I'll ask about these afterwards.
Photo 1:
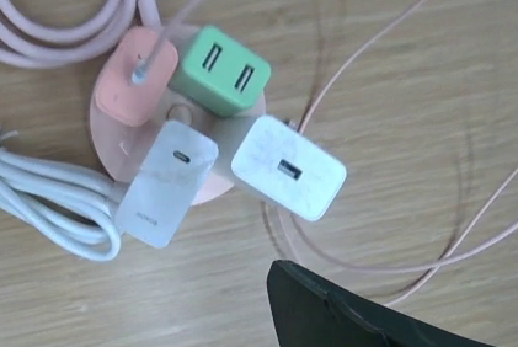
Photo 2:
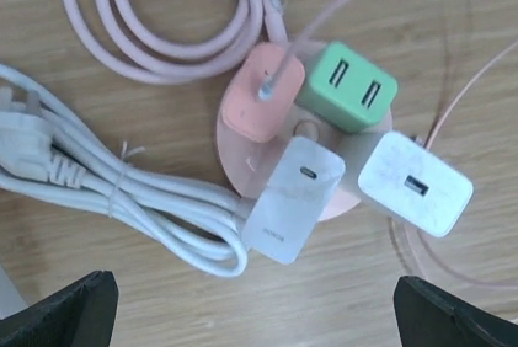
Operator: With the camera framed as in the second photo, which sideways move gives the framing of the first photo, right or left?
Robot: Right
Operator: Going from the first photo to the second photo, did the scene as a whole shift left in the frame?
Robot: No
